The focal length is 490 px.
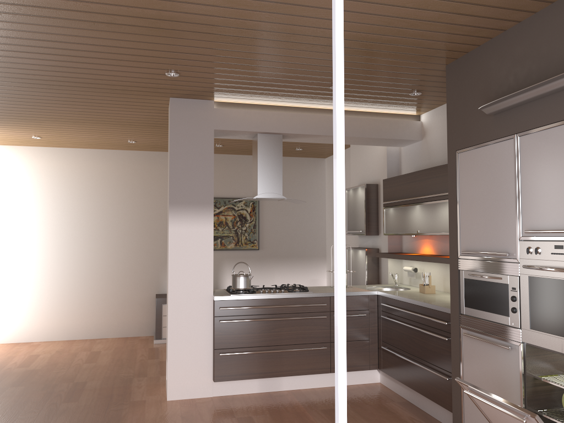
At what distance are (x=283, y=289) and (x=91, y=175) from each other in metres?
3.86

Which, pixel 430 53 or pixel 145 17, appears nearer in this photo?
pixel 145 17

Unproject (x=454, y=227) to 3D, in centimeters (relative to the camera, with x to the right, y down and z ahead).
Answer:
(123, 12, 349)

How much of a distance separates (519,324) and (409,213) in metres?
1.94

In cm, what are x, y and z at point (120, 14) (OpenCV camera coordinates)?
(-91, -112, 277)

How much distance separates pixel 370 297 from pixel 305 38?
2.63 metres

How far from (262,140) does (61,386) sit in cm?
306

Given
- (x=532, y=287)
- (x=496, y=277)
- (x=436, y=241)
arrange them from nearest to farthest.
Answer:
(x=532, y=287) < (x=496, y=277) < (x=436, y=241)

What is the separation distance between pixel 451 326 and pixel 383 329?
1.20m

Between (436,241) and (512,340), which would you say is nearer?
(512,340)

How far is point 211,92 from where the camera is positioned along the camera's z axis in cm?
427

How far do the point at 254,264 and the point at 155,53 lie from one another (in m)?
4.61

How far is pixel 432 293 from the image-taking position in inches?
178

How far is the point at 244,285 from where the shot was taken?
4.52m

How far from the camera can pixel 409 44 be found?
126 inches

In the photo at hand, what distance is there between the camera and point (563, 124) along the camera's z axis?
2.58m

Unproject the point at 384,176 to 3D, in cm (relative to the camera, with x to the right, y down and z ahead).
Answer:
(116, -40, 556)

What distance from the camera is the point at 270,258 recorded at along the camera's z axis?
24.9 feet

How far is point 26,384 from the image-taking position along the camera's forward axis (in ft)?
15.6

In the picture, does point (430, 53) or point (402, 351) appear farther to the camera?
point (402, 351)

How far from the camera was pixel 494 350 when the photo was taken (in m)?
3.08

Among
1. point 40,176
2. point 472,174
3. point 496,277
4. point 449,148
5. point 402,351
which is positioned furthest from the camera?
point 40,176

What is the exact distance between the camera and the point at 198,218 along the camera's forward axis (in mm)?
4439
